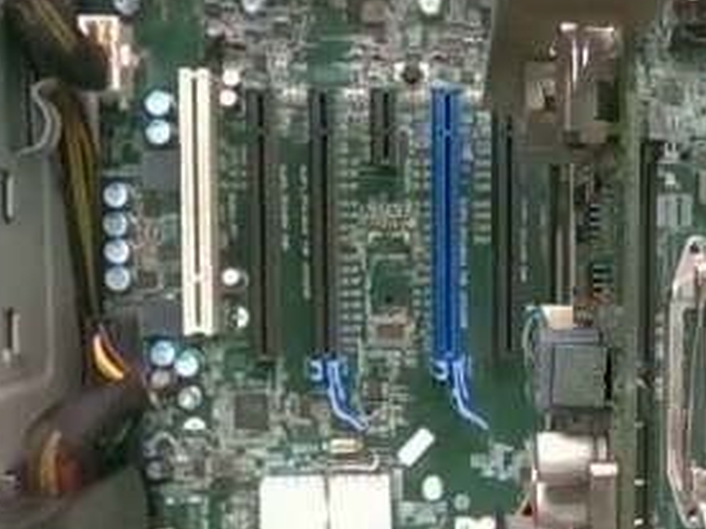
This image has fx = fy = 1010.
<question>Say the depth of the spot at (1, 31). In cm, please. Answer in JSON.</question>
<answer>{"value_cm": 29.5}</answer>
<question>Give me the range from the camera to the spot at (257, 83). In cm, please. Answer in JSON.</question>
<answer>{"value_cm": 34.9}</answer>
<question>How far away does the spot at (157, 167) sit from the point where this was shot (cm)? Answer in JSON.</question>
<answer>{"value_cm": 34.6}</answer>
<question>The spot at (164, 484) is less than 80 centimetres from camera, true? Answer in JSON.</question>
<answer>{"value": true}</answer>
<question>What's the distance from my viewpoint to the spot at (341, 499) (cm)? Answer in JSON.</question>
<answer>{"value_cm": 34.1}</answer>
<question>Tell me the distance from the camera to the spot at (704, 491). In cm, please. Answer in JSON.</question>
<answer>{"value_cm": 33.2}</answer>
